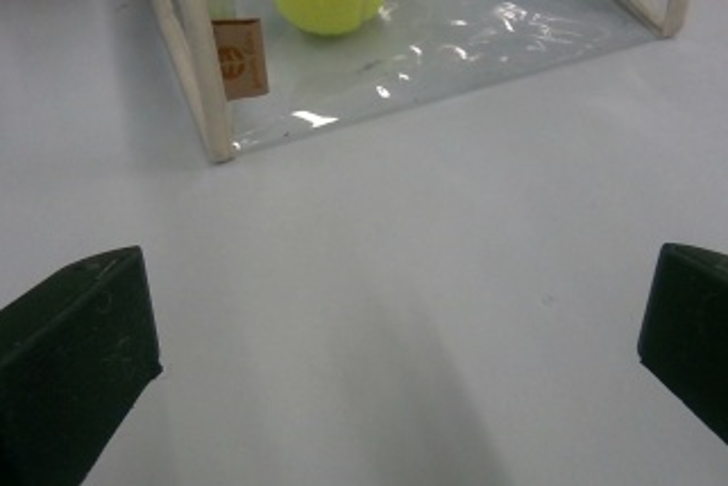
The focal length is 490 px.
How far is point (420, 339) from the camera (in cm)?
16.9
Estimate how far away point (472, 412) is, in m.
0.156
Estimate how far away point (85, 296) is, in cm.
7.0
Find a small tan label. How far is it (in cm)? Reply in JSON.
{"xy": [236, 32], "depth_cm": 17.4}
